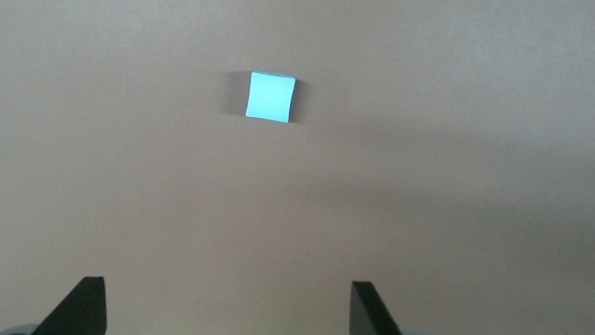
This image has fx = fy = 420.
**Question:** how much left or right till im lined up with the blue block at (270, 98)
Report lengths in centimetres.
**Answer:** right 3.1

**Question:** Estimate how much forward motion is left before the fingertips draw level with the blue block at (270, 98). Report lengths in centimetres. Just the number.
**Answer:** 42.1

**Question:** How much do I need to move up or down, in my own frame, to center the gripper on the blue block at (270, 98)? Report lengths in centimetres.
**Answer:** up 9.4

